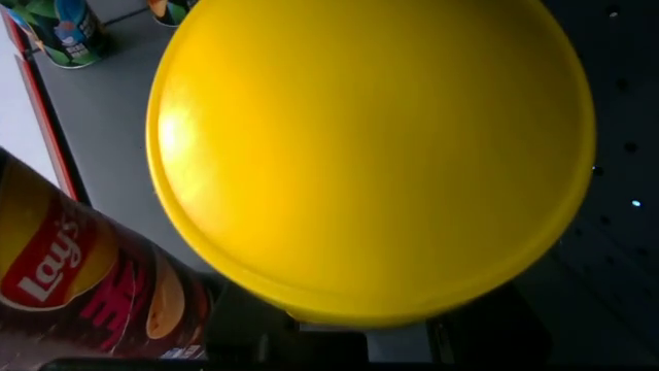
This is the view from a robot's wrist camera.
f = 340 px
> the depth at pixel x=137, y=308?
Pixel x=137, y=308 sits about 14.2 cm away.
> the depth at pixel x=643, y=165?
Pixel x=643, y=165 sits about 18.3 cm away.
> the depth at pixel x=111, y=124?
Pixel x=111, y=124 sits about 32.6 cm away.
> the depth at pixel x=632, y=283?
Pixel x=632, y=283 sits about 22.2 cm away.
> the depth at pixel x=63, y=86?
Pixel x=63, y=86 sits about 34.9 cm away.
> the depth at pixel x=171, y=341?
Pixel x=171, y=341 sits about 17.1 cm away.
